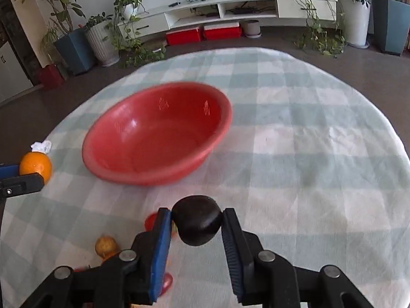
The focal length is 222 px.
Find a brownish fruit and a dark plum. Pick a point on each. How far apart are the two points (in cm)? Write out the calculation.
Brownish fruit: pixel (106, 245), depth ≈ 20.2 cm
Dark plum: pixel (196, 220), depth ≈ 11.3 cm
Offset across the image ≈ 10.7 cm
Depth offset = 20.2 − 11.3 = 8.9 cm
Total distance = √(offset across the image² + depth offset²) = √(10.7² + 8.9²) = 13.9 cm
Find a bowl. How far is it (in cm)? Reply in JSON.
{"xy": [155, 139], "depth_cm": 33.0}
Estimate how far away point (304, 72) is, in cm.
37.3
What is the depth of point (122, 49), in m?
2.116
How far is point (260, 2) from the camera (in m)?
1.600
